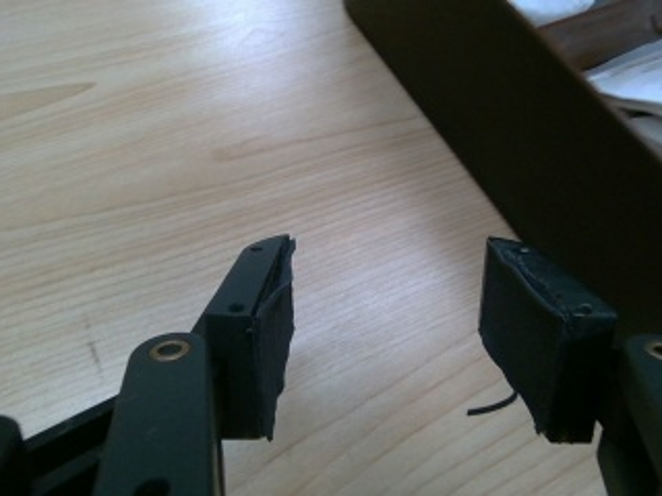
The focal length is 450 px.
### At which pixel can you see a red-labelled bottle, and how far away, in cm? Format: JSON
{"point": null, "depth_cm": null}

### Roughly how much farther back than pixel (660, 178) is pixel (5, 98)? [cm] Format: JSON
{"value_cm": 7.6}

